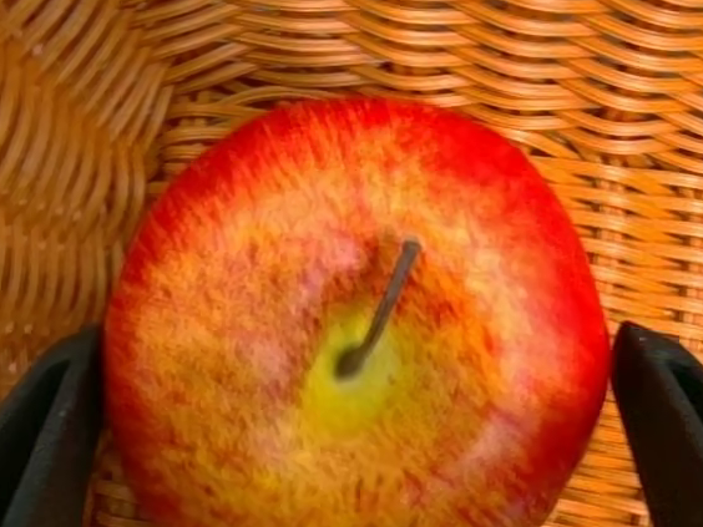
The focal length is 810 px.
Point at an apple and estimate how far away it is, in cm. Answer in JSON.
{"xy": [355, 328], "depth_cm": 10.9}
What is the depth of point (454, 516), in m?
0.111
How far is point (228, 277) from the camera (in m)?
0.108
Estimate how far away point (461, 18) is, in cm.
15.5
